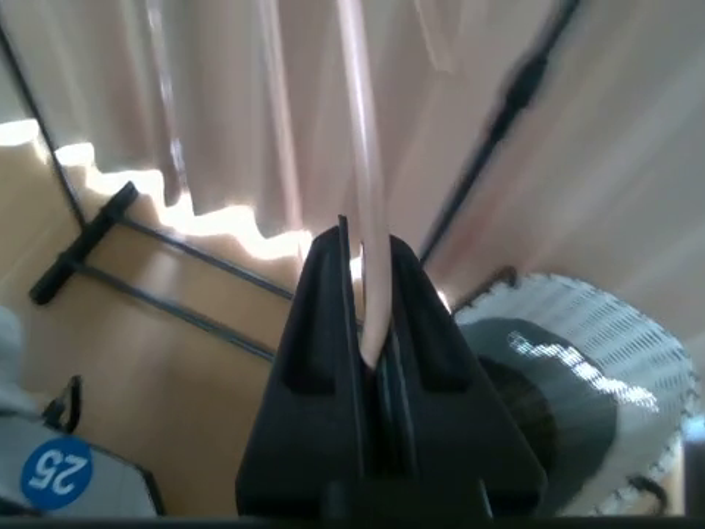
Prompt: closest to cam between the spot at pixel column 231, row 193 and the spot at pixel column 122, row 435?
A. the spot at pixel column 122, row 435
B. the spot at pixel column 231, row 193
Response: A

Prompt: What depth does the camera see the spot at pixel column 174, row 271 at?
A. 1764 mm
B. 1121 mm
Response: B

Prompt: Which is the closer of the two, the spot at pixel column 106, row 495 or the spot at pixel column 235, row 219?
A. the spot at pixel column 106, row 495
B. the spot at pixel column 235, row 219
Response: A

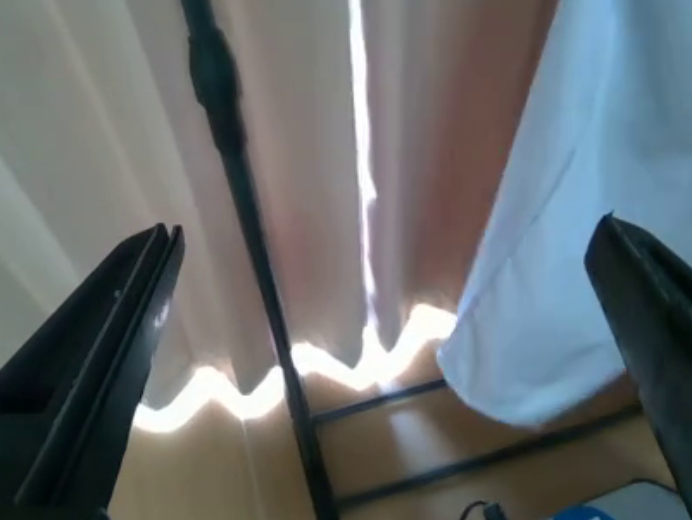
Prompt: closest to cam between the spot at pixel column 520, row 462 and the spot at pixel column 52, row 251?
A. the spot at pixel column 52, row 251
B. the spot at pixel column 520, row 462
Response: A

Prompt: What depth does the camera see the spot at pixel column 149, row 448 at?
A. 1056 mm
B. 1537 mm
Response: A

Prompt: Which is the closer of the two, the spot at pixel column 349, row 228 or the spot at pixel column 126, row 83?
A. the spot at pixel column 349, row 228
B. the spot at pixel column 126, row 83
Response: B

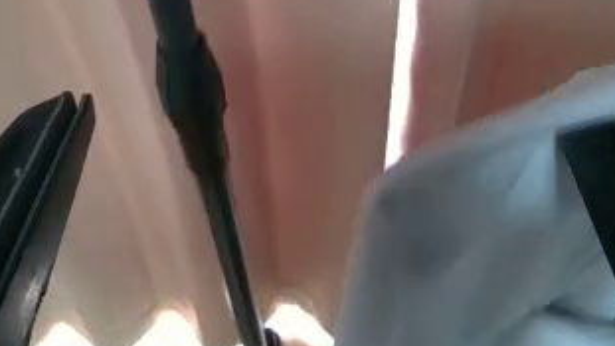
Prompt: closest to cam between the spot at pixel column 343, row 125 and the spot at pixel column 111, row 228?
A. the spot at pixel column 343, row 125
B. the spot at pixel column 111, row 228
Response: A

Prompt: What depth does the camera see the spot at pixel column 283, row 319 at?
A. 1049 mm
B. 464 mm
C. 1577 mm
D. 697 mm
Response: A

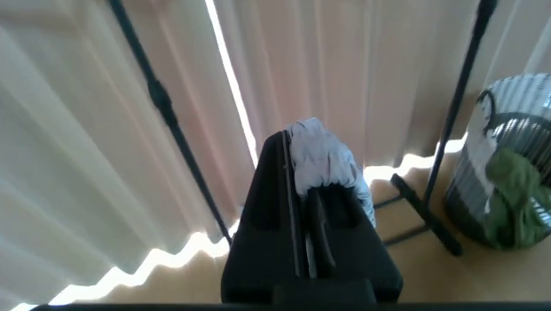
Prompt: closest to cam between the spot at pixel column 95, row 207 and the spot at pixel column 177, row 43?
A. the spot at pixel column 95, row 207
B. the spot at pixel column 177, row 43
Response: B

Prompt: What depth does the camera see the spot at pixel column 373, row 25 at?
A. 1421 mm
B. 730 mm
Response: B

